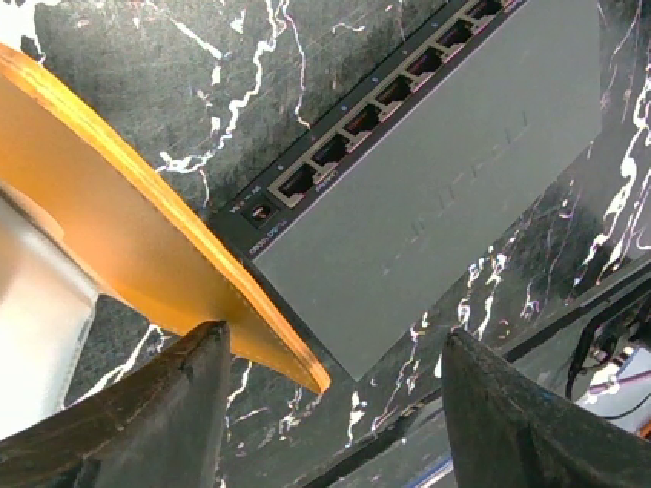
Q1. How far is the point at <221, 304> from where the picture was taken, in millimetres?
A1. Somewhere near 145 millimetres.

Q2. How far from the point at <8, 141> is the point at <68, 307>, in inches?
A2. roughly 2.6 inches

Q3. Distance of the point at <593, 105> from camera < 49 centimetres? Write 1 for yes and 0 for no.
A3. 1

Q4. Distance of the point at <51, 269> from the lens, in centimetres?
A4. 17.1 centimetres, roughly.

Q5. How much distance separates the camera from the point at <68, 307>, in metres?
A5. Somewhere near 0.179 metres.

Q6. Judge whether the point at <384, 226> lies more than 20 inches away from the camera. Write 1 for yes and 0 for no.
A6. 0

